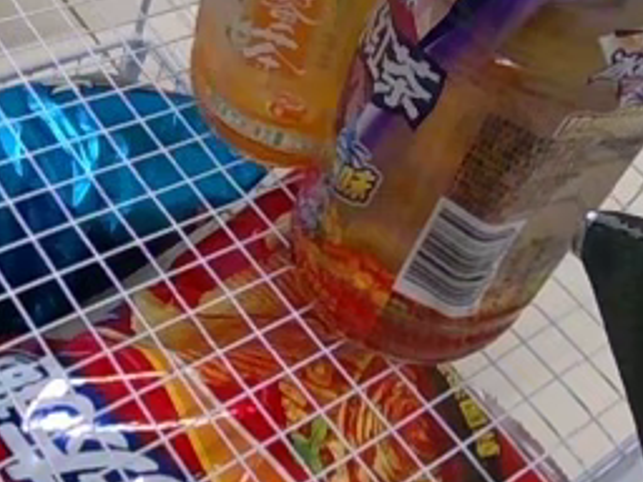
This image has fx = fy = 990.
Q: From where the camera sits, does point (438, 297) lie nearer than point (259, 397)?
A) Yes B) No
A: A
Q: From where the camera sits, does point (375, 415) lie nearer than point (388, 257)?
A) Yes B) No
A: B
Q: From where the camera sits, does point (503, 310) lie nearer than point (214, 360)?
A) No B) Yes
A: B
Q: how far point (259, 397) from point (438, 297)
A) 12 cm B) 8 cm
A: B
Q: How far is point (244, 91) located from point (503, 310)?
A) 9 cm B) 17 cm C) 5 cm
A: A
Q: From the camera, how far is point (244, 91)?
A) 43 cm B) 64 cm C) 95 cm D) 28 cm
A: D
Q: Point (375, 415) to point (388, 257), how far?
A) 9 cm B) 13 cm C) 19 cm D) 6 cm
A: A
